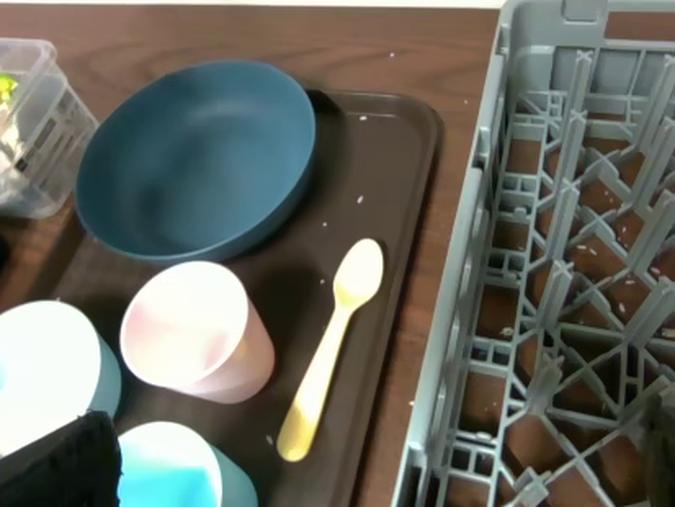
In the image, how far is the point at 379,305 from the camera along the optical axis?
14.65 inches

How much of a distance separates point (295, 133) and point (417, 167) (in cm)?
10.6

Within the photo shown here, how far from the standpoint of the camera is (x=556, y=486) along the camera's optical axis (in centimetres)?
29.2

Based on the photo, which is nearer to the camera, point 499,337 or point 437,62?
point 499,337

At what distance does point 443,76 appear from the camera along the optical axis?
0.476 m

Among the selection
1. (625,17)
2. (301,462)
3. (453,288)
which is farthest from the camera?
(625,17)

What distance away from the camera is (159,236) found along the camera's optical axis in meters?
0.446

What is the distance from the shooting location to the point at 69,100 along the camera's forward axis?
1.576 ft

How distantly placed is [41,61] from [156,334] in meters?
0.275

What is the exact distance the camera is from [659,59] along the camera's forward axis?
0.373 m

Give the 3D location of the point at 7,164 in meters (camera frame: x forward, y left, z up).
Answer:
(0.434, 0.260, 0.070)

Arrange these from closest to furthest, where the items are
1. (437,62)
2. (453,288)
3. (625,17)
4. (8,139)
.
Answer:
(453,288)
(625,17)
(8,139)
(437,62)

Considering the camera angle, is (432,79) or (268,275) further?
(432,79)

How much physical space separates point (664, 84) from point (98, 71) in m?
0.547

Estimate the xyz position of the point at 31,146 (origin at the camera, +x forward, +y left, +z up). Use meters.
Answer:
(0.452, 0.251, 0.088)

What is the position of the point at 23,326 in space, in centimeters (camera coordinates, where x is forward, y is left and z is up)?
(38.2, 21.9, -5.1)

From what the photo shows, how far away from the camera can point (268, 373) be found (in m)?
0.362

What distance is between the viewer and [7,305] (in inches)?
17.83

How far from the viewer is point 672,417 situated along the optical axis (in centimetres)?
8.4

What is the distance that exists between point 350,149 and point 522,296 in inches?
7.70

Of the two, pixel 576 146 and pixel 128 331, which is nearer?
pixel 128 331

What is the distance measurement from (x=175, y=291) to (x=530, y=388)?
8.72 inches

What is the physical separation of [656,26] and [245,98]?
1.075 ft
